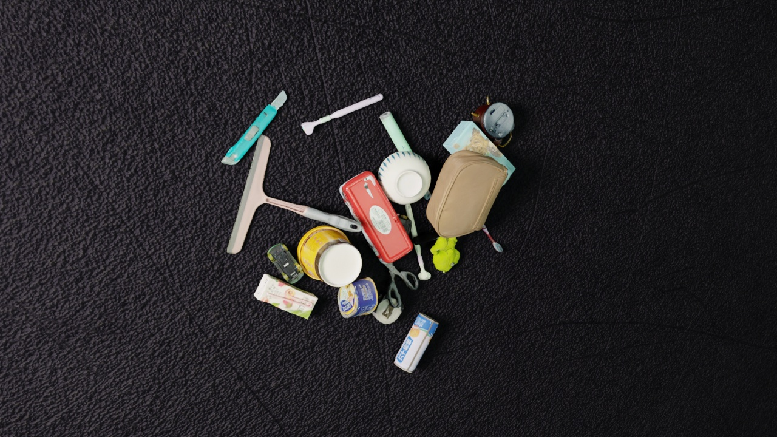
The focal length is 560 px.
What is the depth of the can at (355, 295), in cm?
118.7
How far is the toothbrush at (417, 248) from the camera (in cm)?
128.9
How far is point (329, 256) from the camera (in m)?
1.102
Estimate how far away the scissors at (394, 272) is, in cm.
126.3
